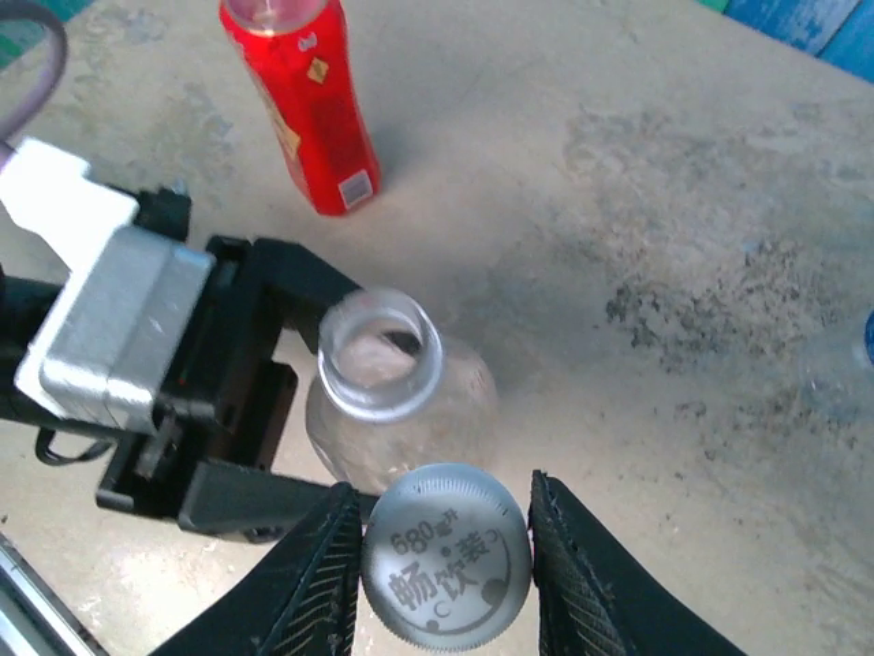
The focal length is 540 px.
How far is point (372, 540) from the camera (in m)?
0.094
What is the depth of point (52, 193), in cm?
13.0
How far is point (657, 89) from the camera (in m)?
0.470
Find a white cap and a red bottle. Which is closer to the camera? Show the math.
White cap: pixel (447, 547), depth: about 9.3 cm
Red bottle: pixel (290, 41), depth: about 27.8 cm
Compare the depths: 9.3 < 27.8
Answer: white cap
